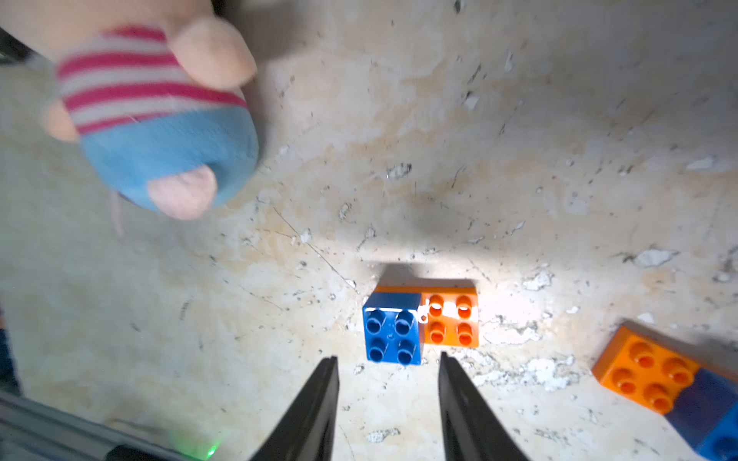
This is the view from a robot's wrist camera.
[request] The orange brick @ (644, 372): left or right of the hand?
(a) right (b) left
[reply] (a)
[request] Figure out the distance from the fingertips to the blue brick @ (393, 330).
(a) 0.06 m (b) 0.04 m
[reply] (b)
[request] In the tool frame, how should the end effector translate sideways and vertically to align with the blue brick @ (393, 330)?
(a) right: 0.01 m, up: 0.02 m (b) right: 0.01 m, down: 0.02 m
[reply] (b)
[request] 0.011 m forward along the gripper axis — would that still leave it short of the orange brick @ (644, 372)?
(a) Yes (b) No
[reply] (a)
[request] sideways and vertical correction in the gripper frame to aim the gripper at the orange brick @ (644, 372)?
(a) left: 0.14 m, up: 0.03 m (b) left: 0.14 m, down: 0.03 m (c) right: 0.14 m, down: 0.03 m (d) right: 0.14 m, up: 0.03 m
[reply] (c)
